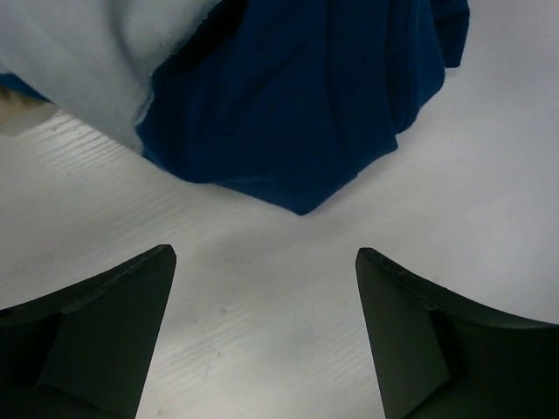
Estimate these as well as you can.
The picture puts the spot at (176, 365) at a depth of 201 mm.
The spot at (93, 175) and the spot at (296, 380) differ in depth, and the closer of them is the spot at (93, 175).
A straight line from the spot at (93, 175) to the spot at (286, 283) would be 125 mm long.
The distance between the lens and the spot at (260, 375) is 212 mm.
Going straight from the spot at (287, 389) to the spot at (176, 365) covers 72 mm.
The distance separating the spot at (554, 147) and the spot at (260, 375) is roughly 256 mm.
